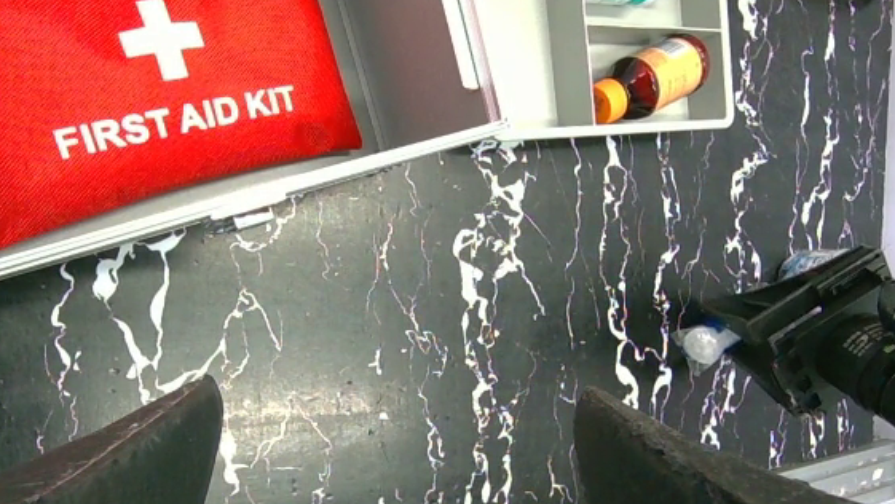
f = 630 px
### Facing the lens head-on, would the white cross be off to your right or left?
A) left
B) right
B

### Would a small leftward step of the gripper, as seen by the wrist camera, shrink its side-to-side gap to the red pouch?
A) no
B) yes
B

